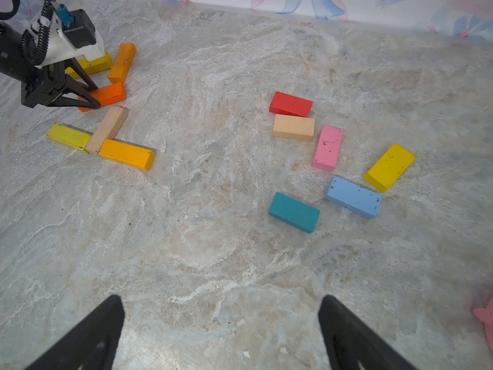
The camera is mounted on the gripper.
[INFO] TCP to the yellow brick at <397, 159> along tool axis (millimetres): 207
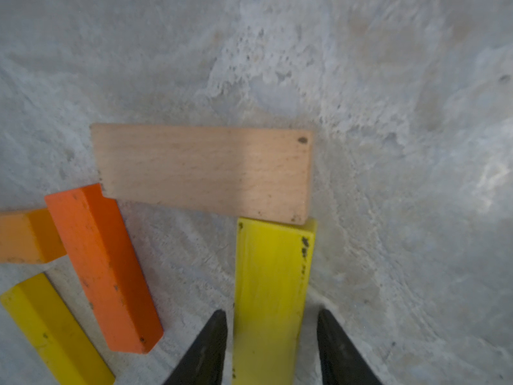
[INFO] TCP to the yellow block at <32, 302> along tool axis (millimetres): 31
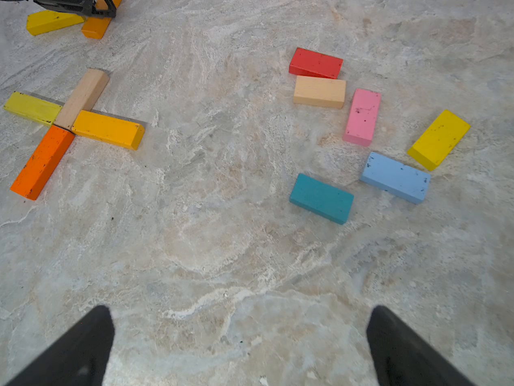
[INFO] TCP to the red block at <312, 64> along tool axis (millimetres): 301
